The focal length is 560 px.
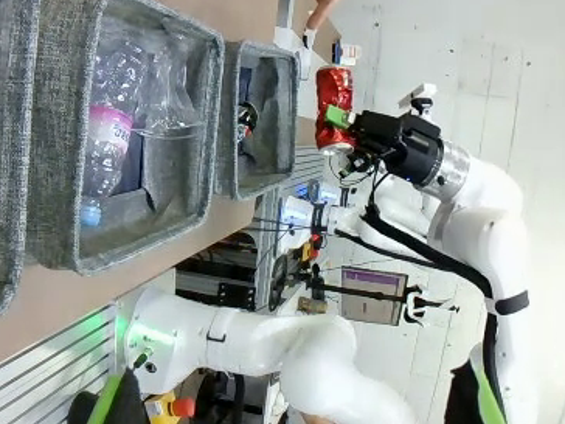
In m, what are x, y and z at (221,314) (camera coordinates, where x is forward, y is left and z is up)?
(0.971, 0.107, -0.179)

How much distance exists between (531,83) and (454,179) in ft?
9.668

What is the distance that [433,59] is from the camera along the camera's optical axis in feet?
11.268

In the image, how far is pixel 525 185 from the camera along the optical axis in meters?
3.380

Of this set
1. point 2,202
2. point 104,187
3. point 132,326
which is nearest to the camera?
point 2,202

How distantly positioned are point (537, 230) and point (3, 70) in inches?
141.16

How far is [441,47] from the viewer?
11.208ft

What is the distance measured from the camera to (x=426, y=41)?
3433 millimetres

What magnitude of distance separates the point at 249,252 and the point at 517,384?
5.134ft

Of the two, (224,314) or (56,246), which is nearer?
(56,246)

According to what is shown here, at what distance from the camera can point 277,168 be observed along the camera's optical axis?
3.279 feet

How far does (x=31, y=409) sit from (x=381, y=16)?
3.334 metres

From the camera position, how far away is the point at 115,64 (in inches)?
19.04

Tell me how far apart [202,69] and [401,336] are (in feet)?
10.858

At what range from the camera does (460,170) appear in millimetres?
806

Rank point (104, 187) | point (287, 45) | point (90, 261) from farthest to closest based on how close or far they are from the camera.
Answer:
point (287, 45)
point (104, 187)
point (90, 261)

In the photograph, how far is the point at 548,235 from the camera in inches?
132.70

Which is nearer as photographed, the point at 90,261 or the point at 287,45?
the point at 90,261

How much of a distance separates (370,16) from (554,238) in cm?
186.5

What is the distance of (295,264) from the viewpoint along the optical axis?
2368 millimetres

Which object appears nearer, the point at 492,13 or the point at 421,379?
the point at 492,13

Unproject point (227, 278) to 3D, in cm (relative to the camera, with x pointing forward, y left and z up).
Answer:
(217.0, 21.3, -25.8)

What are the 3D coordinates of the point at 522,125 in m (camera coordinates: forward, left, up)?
(3.349, -1.527, 0.562)
